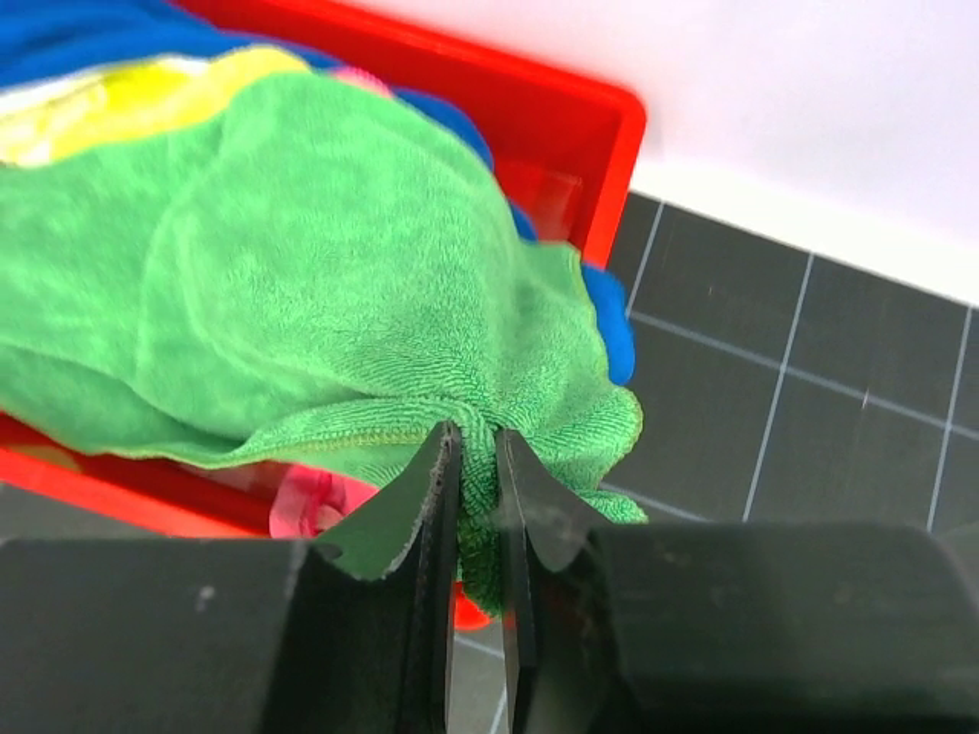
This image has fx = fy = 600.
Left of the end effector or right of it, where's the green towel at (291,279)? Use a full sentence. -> To reach the green towel, the hand has to go left.
